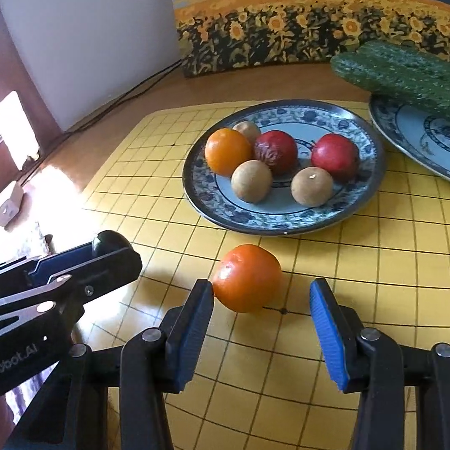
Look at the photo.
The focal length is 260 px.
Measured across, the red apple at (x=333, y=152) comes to 30 mm.
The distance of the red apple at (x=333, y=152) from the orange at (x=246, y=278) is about 88 mm.
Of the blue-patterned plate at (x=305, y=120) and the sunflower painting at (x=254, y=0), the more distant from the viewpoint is the sunflower painting.
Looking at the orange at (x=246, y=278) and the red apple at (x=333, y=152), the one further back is the red apple.
